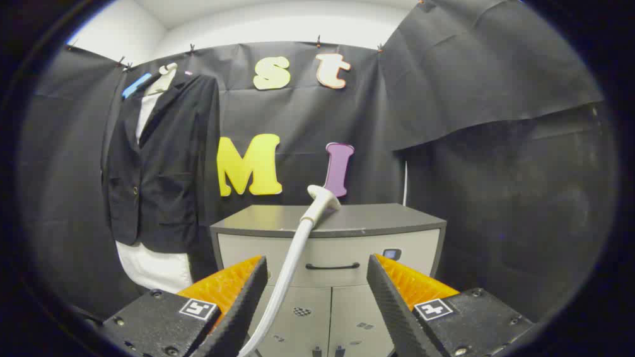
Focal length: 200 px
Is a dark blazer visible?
yes

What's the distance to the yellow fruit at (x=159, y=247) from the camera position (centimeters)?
can't see any yellow fruit

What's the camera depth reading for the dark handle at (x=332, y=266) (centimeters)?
39.9 cm

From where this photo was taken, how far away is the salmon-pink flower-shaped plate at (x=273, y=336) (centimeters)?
no salmon-pink flower-shaped plate in view

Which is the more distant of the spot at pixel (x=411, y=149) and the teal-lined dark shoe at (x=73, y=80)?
not in view

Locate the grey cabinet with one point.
(x=378, y=220)

